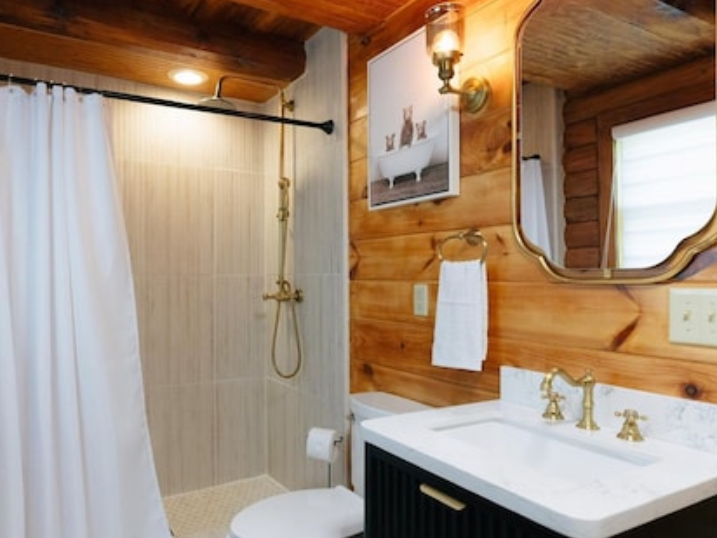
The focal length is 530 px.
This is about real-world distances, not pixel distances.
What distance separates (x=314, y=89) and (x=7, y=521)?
2157mm

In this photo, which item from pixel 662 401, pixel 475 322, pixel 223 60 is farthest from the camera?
pixel 223 60

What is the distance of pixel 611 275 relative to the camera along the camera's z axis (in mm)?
1364

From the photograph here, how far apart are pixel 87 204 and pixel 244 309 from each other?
121 cm

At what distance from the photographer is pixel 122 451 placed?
1.87 m

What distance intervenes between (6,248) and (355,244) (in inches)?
51.8

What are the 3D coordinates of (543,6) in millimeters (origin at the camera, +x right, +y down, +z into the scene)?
(493, -713, 1527)

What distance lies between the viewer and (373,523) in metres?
1.24

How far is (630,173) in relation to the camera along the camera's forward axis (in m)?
1.37

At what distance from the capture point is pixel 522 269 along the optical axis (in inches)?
62.2

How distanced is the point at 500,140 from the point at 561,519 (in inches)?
44.1

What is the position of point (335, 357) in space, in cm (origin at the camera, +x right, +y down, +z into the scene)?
(-11, 39, 233)

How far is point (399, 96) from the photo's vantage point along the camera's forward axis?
1983mm

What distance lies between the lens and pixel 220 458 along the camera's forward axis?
2820mm

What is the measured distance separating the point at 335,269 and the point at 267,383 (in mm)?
976

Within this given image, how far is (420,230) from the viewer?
191 centimetres

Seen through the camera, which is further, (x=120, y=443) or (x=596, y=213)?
(x=120, y=443)

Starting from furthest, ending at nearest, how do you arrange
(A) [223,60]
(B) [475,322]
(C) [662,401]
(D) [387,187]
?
(A) [223,60]
(D) [387,187]
(B) [475,322]
(C) [662,401]

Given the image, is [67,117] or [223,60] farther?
[223,60]

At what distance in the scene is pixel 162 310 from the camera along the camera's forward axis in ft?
8.76

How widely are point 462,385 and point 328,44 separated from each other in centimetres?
164

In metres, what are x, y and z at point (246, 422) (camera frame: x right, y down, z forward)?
(-0.64, 0.87, 2.90)

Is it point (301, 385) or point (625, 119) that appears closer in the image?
point (625, 119)
